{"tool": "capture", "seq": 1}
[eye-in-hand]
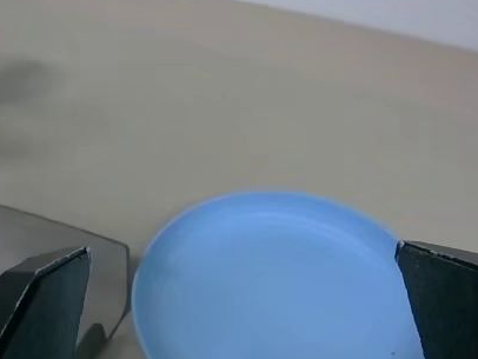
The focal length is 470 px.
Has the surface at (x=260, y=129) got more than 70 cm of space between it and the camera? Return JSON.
{"result": false}

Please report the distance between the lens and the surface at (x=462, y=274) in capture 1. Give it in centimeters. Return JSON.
{"result_cm": 8.2}

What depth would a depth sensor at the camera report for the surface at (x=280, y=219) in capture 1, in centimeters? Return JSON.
{"result_cm": 35.1}

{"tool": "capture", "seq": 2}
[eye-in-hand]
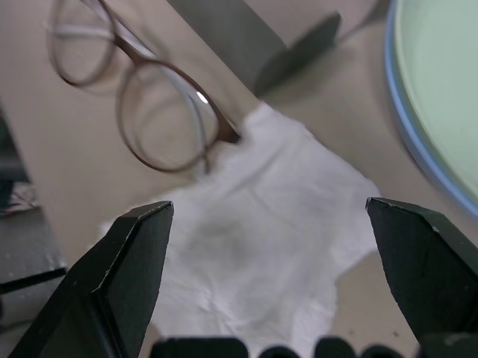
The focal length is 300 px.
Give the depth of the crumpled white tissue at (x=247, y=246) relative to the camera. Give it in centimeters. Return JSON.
{"result_cm": 13.0}

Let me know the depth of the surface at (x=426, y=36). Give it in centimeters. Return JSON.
{"result_cm": 14.8}

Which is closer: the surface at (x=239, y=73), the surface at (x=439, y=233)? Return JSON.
{"result": "surface at (x=439, y=233)"}

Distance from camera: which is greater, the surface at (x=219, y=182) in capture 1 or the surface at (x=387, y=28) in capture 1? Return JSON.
{"result": "surface at (x=387, y=28) in capture 1"}

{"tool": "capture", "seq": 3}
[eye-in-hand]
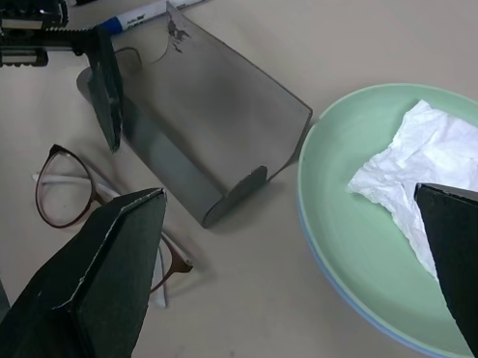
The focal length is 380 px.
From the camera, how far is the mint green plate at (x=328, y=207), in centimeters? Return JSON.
{"result_cm": 24.7}

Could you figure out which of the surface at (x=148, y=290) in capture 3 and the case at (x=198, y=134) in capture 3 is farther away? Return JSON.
{"result": "case at (x=198, y=134) in capture 3"}

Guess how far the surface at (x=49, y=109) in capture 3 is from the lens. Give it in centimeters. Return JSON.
{"result_cm": 27.7}

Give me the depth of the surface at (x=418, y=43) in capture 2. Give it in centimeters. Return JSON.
{"result_cm": 14.8}

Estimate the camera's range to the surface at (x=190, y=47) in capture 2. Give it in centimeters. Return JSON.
{"result_cm": 15.5}

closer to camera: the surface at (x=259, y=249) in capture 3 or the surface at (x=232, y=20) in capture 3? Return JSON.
{"result": "surface at (x=259, y=249) in capture 3"}

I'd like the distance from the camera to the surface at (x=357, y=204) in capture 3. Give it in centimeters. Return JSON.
{"result_cm": 25.4}

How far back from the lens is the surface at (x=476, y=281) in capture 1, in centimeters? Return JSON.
{"result_cm": 7.9}

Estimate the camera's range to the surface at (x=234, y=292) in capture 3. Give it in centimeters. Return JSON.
{"result_cm": 22.2}

